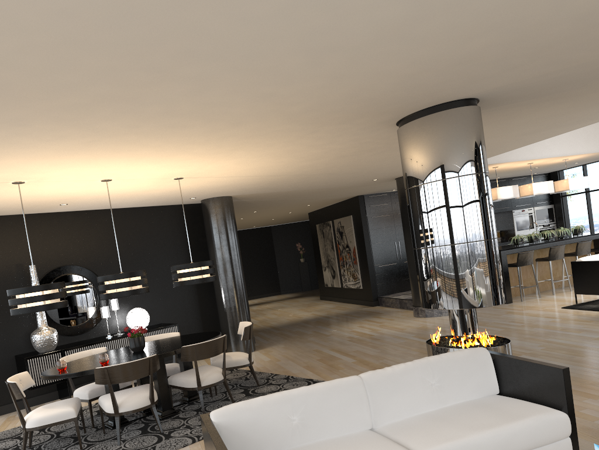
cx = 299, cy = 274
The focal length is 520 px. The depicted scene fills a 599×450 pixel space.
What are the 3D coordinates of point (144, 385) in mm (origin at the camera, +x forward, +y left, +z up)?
(5594, 1676, -1197)

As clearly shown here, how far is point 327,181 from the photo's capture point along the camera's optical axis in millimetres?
8970

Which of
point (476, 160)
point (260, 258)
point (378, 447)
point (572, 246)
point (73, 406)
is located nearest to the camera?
point (378, 447)

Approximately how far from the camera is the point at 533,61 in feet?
12.2

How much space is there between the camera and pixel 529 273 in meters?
11.0

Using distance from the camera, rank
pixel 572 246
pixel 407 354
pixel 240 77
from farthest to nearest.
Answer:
pixel 572 246 > pixel 407 354 > pixel 240 77

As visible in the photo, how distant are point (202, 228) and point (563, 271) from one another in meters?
7.56

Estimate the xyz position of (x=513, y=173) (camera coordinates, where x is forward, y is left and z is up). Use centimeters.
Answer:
(1275, -528, 250)

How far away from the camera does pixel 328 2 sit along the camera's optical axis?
236 cm

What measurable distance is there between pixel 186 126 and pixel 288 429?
2473 millimetres

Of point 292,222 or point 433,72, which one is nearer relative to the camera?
point 433,72

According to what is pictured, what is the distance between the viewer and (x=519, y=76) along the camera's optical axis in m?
4.07

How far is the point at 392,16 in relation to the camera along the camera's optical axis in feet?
8.53

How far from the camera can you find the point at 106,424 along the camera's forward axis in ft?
18.8

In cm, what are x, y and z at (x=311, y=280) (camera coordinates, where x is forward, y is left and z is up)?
(2046, -48, -25)

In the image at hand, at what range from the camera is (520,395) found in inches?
131

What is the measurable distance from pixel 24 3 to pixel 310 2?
3.85ft

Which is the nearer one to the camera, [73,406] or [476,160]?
[476,160]

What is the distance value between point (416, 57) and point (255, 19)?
50.8 inches

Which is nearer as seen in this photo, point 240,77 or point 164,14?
point 164,14

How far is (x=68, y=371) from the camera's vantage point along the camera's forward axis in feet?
17.2

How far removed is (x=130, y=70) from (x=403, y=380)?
2437 millimetres

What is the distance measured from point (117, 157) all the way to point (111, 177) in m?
0.96
